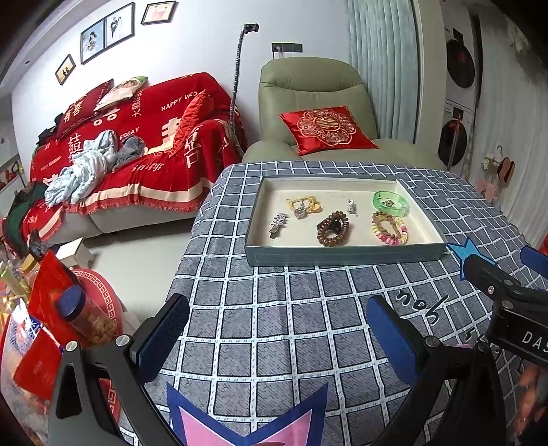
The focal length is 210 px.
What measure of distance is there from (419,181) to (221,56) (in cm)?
167.4

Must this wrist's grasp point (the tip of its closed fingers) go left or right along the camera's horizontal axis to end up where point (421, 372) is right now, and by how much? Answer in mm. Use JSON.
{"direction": "right", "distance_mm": 51}

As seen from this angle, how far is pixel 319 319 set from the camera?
208mm

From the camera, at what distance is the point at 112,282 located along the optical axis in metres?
0.935

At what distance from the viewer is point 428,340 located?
0.061 metres

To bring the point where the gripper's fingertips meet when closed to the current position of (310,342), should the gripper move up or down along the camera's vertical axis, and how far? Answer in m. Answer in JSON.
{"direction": "down", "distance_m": 0.072}

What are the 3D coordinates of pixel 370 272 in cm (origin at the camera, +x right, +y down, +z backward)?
(12.1, 4.9, -25.1)

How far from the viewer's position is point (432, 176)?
1.609ft

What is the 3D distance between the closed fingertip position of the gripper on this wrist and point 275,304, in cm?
10.5

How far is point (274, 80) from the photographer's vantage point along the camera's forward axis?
3.522ft

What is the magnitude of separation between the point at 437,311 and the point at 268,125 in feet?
4.078

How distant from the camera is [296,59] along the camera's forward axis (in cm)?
103.8

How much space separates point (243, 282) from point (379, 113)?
59.08 inches

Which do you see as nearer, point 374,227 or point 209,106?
point 374,227

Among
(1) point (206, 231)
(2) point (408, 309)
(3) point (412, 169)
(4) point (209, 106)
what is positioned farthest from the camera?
(4) point (209, 106)

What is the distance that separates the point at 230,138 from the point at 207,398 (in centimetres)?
95.4

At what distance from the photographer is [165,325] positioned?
8.0 centimetres

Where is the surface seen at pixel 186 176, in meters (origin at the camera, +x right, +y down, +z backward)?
(-0.422, -0.274, -0.902)

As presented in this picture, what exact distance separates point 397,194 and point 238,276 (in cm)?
35.9

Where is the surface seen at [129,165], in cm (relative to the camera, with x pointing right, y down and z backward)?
(-89.1, -42.1, -100.6)

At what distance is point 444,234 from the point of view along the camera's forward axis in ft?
0.966

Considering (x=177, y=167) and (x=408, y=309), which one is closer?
(x=408, y=309)

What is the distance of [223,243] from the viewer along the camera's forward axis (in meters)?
0.315

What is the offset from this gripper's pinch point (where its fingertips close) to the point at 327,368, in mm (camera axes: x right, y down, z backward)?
(48, 90, -35)

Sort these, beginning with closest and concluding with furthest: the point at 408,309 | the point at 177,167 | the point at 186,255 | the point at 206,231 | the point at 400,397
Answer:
the point at 400,397 → the point at 408,309 → the point at 186,255 → the point at 206,231 → the point at 177,167

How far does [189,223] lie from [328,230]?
1176mm

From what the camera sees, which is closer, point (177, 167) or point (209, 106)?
point (177, 167)
